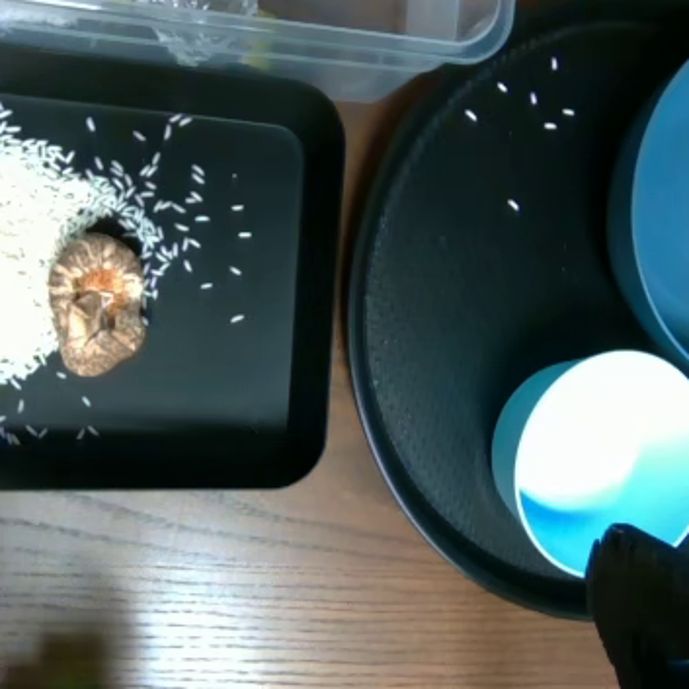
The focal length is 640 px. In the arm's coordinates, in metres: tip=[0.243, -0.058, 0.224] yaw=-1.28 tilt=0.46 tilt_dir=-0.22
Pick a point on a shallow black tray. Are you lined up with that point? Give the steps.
Shallow black tray: at (207, 414)
Going straight down, the gripper lands at: (184, 377)
Gap right in the image ≈ 0.012 m
Gap up in the image ≈ -0.019 m
Image right, in the arm's axes = (cos(yaw), sin(yaw)) = (cos(-1.28), sin(-1.28)) = (0.287, -0.958)
Image up, in the arm's axes = (-sin(yaw), cos(yaw)) = (0.958, 0.287)
Move = gap right · image right + gap up · image up = 0.012 · (0.287, -0.958) + (-0.019) · (0.958, 0.287) = (-0.015, -0.017) m
Target = tip + move = (0.243, -0.058) + (-0.015, -0.017) = (0.228, -0.075) m
Distance to move = √((-0.015)² + (-0.017)²) = 0.023 m
Lined up (within 0.02 m)? 0.023 ≥ 0.02, so no
